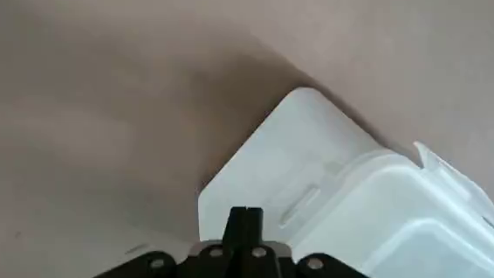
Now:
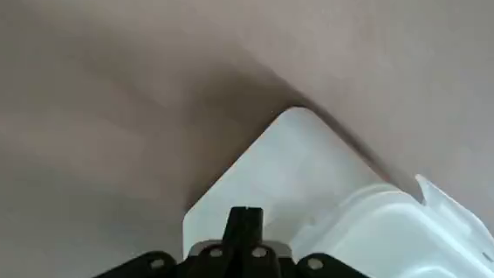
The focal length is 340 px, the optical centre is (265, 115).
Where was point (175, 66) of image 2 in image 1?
[185, 52]
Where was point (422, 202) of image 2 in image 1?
[420, 165]
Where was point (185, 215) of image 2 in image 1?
[199, 195]
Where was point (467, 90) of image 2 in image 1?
[468, 68]
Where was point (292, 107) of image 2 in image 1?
[299, 88]
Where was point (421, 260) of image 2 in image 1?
[418, 215]
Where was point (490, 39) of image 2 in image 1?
[490, 17]
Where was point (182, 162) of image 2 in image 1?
[195, 144]
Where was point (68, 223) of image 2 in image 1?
[90, 204]
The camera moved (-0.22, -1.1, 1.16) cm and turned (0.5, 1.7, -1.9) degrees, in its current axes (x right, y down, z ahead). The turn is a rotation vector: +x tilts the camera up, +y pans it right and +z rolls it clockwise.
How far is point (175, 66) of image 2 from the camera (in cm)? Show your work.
In image 1: (185, 52)
Lens distortion: small
Corrected for the turn = (185, 52) rotated by (-0.5, -1.7, 1.9) degrees = (177, 52)
Disparity in y = 52 − 66 = -14 px
Pixels from centre = 52 − 115 = -63 px
Depth = (focal length × move down − pixels from centre × move ahead) ÷ disparity = (340 × (-1.1) − (-63) × 1.16) ÷ (-14) = (-374 − (-73.08)) ÷ (-14) = -300.92 ÷ (-14) = 21.5 cm
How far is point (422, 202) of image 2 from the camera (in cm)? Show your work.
In image 1: (420, 165)
Lens distortion: small
Corrected for the turn = (420, 165) rotated by (-0.5, -1.7, 1.9) degrees = (406, 172)
Disparity in y = 172 − 202 = -30 px
Pixels from centre = 172 − 115 = 57 px
Depth = (focal length × move down − pixels from centre × move ahead) ÷ disparity = (340 × (-1.1) − 57 × 1.16) ÷ (-30) = (-374 − 66.12) ÷ (-30) = -440.12 ÷ (-30) = 14.7 cm
